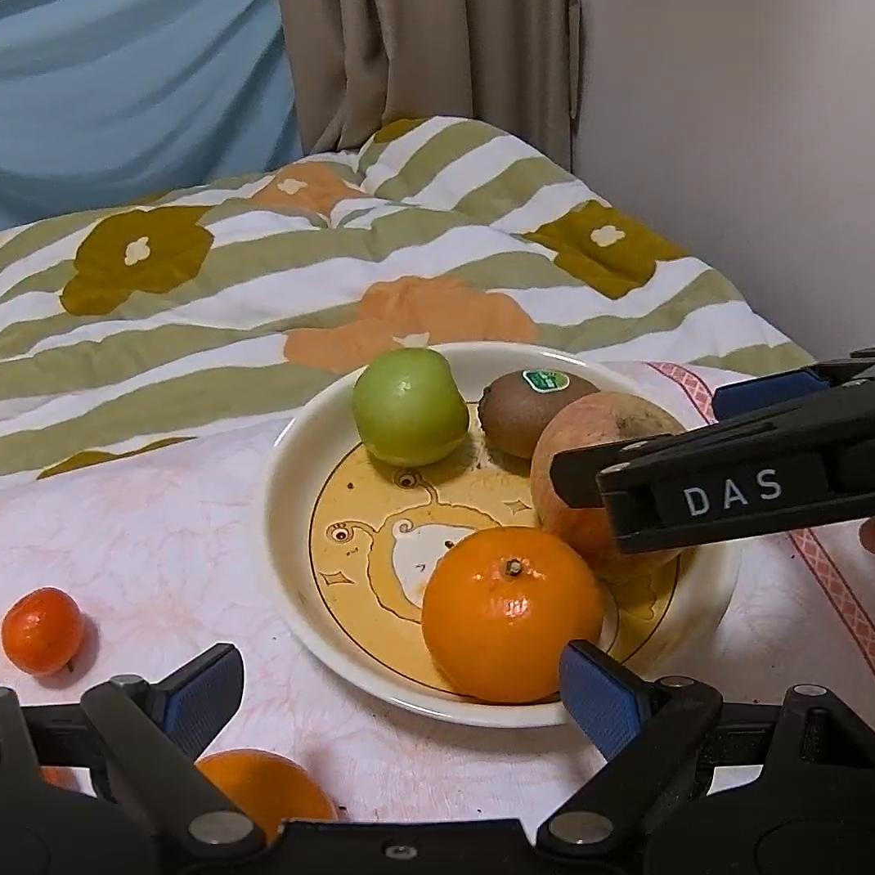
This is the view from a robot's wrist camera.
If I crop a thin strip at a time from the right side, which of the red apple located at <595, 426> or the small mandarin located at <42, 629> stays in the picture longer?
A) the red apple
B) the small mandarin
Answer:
B
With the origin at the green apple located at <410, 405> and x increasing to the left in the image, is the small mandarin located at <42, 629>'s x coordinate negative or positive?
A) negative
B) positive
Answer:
B
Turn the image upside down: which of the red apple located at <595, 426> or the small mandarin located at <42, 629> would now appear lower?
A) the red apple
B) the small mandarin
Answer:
A
